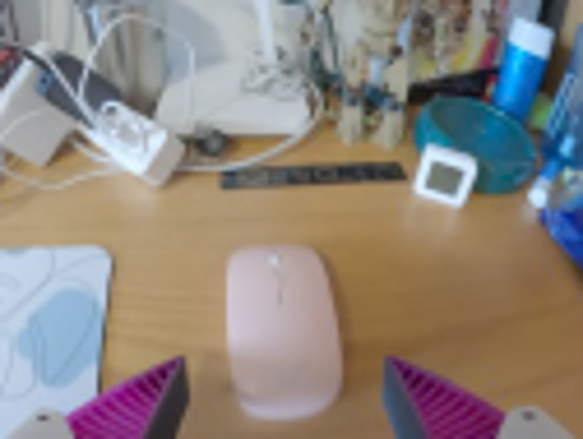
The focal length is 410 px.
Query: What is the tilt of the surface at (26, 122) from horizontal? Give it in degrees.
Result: 88 deg
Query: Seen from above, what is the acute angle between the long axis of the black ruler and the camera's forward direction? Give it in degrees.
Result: 80 deg
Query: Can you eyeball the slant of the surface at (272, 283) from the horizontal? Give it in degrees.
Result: 2 deg
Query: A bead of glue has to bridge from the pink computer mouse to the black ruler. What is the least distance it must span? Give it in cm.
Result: 8 cm
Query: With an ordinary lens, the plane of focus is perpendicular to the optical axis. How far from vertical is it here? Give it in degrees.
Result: 45 deg
